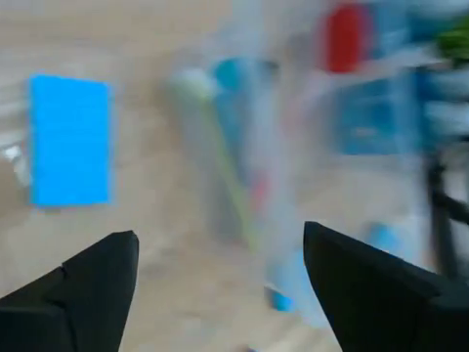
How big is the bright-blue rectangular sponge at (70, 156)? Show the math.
Real size: about 10.3 cm
Edge pixels: (70, 78), (71, 205)
Size in pixels = sqrt((71 - 70)^2 + (205 - 78)^2) = 127 px
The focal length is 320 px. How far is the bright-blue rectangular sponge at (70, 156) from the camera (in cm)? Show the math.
Distance = focal length * real size / size in pixels = 320 * 10.3 / 127 = 26.0 cm
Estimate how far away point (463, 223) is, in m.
0.650
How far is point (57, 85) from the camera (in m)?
0.248
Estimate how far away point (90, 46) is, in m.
0.275
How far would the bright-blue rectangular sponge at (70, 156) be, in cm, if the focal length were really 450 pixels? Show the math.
Distance = focal length * real size / size in pixels = 450 * 10.3 / 127 = 36.5 cm
